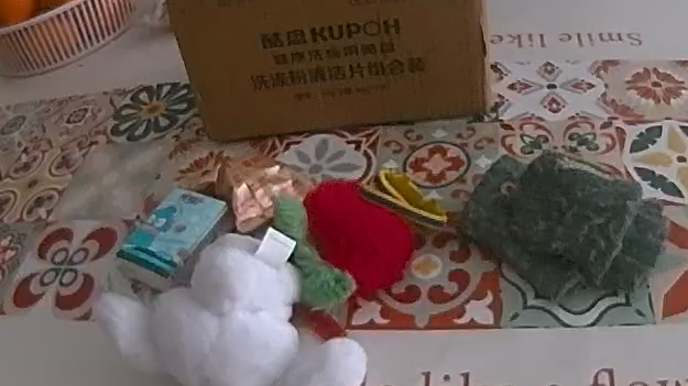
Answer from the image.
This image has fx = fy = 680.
Where would the white plush land, top or bottom, once the image is given a quarter-turn counterclockwise?
Answer: bottom
If air were blown at the white plush from the photo's middle outward, which way would the white plush be pushed, left or right?
Answer: left
